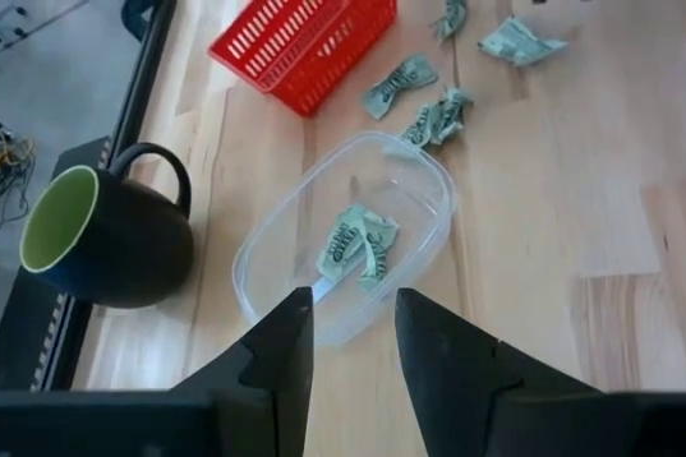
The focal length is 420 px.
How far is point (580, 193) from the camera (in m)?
0.24
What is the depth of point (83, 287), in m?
0.29
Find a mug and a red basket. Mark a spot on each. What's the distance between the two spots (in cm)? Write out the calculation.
Mug: pixel (105, 247), depth ≈ 28.4 cm
Red basket: pixel (312, 58), depth ≈ 32.7 cm
Gap in the image plane ≈ 20.5 cm
Depth gap = 32.7 - 28.4 = 4.3 cm
Total distance = sqrt(gap in the image plane^2 + depth gap^2) = sqrt(20.5^2 + 4.3^2) = 20.9 cm
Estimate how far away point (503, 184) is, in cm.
26.4
